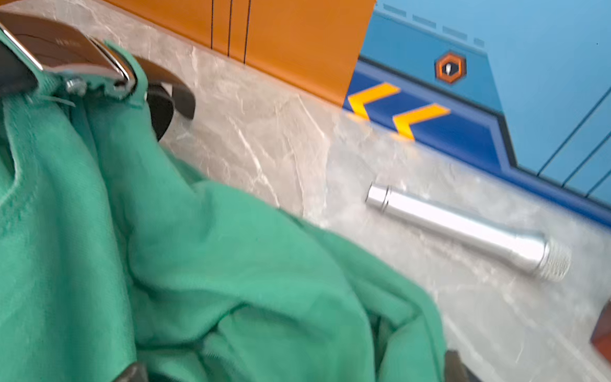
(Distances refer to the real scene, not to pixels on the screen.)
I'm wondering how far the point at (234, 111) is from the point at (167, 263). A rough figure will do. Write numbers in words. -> Thirteen inches.
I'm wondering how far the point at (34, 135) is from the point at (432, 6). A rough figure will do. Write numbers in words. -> Nineteen inches.
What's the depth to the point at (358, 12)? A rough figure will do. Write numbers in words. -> Twenty-one inches.
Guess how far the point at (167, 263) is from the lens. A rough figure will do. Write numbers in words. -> Ten inches.
